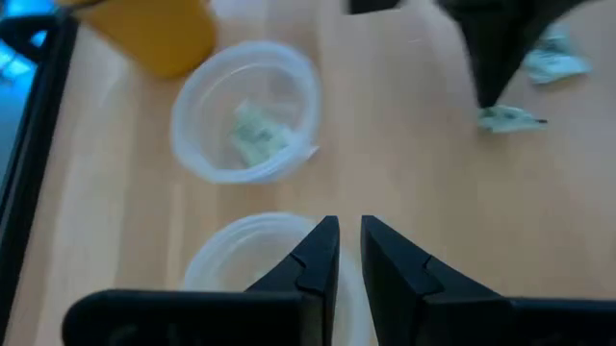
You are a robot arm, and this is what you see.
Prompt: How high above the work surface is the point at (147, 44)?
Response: 3.4 centimeters

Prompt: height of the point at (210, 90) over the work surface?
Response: 3.6 centimeters

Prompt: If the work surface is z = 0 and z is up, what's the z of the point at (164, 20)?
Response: 4.6 centimeters

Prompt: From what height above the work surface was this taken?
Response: 21.6 centimeters

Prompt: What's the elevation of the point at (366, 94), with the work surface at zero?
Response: 0.0 centimeters

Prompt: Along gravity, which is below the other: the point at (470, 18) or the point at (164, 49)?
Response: The point at (164, 49)

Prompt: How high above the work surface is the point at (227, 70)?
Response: 4.1 centimeters

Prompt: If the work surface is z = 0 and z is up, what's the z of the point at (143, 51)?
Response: 3.0 centimeters

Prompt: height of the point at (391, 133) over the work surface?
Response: 0.0 centimeters

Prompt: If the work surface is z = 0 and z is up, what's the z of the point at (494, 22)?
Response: 6.2 centimeters

